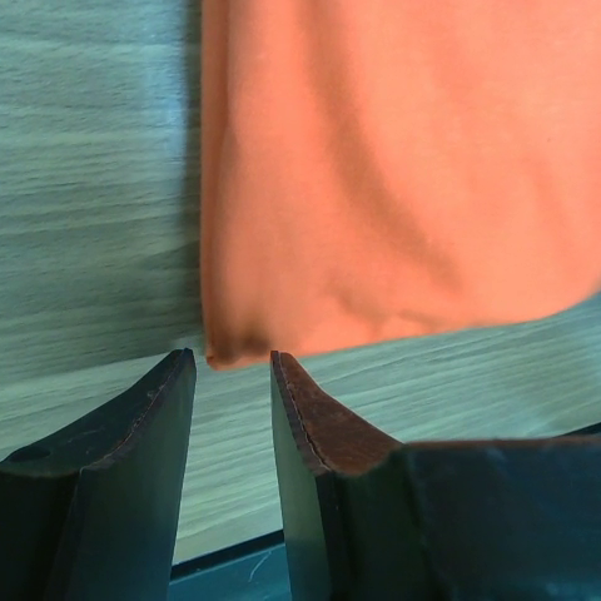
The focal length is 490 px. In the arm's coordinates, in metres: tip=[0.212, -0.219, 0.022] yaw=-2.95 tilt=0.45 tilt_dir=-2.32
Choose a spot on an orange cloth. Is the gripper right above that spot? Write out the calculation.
Orange cloth: pixel (426, 168)
Where the gripper would land: (228, 355)
Offset right in the image ≈ 0.057 m
Offset up in the image ≈ 0.053 m
Image right, in the arm's axes = (cos(yaw), sin(yaw)) = (cos(-2.95), sin(-2.95)) = (-0.982, -0.190)
Image up, in the arm's axes = (-sin(yaw), cos(yaw)) = (0.190, -0.982)
Move = offset right * image right + offset up * image up = 0.057 * (-0.982, -0.190) + 0.053 * (0.190, -0.982) = (-0.046, -0.063) m
Goal = tip + move = (0.212, -0.219) + (-0.046, -0.063) = (0.166, -0.282) m
Distance to move = sqrt((-0.046)^2 + (-0.063)^2) = 0.078 m
Lined up (within 0.02 m)? 0.078 >= 0.02, so no
